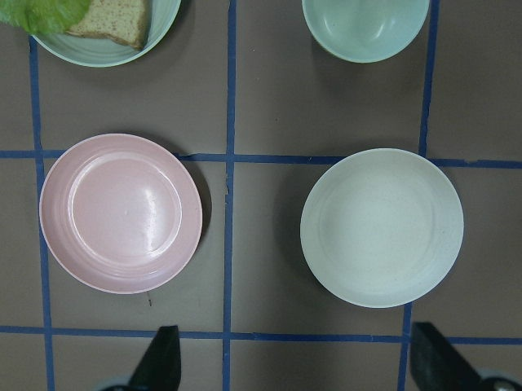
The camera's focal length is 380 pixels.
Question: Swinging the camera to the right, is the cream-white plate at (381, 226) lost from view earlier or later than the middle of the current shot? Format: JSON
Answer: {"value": "later"}

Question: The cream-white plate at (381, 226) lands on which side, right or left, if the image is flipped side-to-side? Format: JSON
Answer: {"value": "left"}

